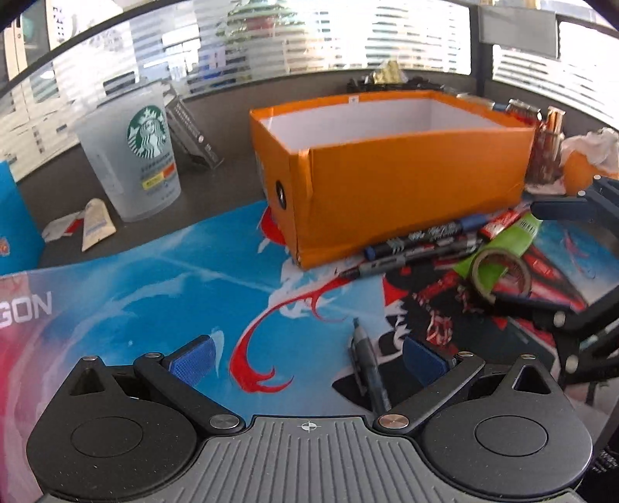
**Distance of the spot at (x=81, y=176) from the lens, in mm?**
419 mm

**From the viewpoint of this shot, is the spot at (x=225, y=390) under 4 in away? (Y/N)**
N

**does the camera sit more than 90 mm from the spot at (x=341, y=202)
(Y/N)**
Y

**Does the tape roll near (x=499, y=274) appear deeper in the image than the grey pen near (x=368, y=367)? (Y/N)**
Y

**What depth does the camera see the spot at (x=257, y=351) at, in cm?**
18.9 cm

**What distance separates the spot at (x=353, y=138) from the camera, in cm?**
37.5 cm

